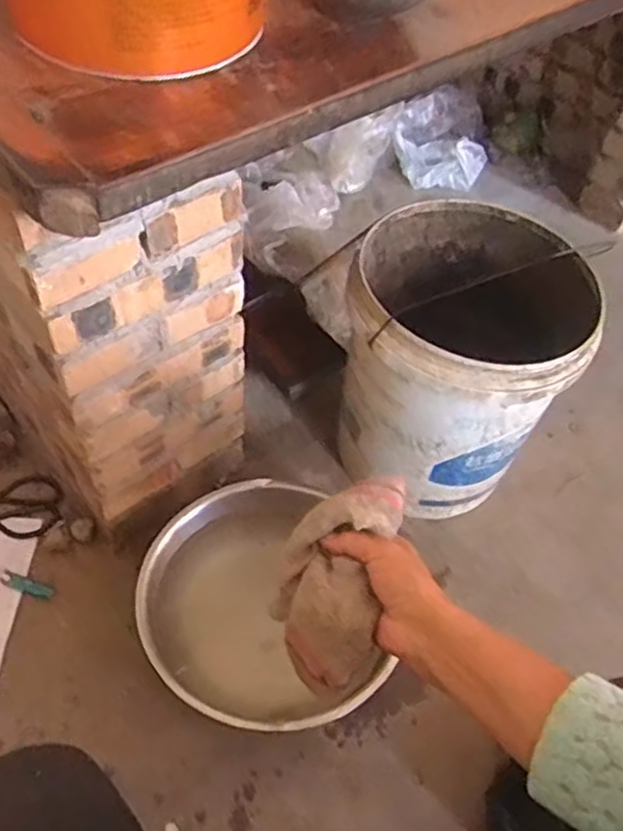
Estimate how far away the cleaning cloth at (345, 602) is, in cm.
54.4
